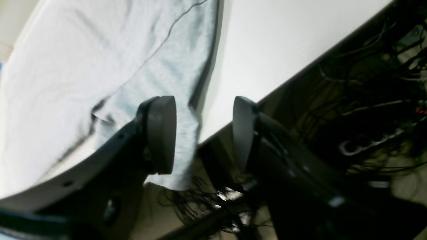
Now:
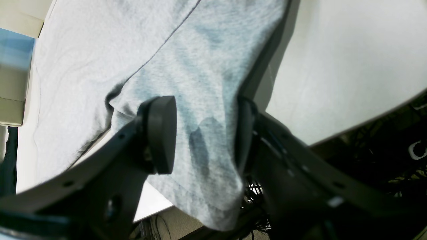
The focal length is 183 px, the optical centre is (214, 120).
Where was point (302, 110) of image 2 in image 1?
[229, 107]
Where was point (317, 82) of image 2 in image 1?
[235, 91]
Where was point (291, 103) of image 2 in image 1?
[223, 104]
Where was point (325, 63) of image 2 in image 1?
[238, 81]
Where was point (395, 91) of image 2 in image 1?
[267, 94]
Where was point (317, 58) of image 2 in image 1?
[235, 79]
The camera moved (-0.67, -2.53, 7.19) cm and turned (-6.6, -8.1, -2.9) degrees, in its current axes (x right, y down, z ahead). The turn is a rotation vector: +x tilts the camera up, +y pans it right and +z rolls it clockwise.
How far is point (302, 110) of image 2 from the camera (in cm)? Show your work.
Match in image 1: (229, 107)
Lens distortion: small
Corrected for the turn = (229, 107) rotated by (6.6, 8.1, 2.9) degrees = (257, 86)
Disparity in x = 257 - 302 = -45 px
Pixels from centre = 257 - 214 = 43 px
Depth = (focal length · move right - pixels from centre · move ahead) / disparity = (183 · (-0.67) - 43 · 7.19) / (-45) = (-122.61 - 309.17) / (-45) = -431.78 / (-45) = 9.6 cm
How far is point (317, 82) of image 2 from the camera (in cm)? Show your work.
Match in image 1: (235, 91)
Lens distortion: small
Corrected for the turn = (235, 91) rotated by (6.6, 8.1, 2.9) degrees = (265, 70)
Disparity in x = 265 - 317 = -52 px
Pixels from centre = 265 - 214 = 51 px
Depth = (focal length · move right - pixels from centre · move ahead) / disparity = (183 · (-0.67) - 51 · 7.19) / (-52) = (-122.61 - 366.69) / (-52) = -489.3 / (-52) = 9.4 cm
